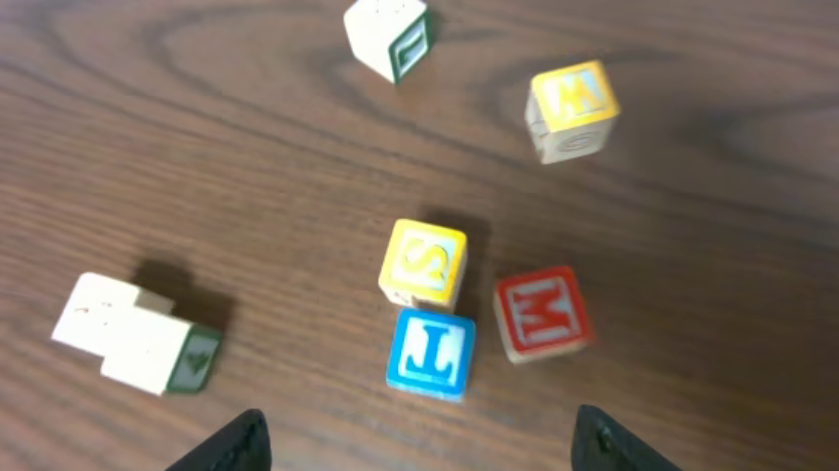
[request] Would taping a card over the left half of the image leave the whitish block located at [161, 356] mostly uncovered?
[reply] no
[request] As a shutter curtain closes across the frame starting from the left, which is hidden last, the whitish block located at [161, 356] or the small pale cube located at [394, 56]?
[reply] the small pale cube
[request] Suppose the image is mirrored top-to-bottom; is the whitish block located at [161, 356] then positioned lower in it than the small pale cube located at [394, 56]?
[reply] no
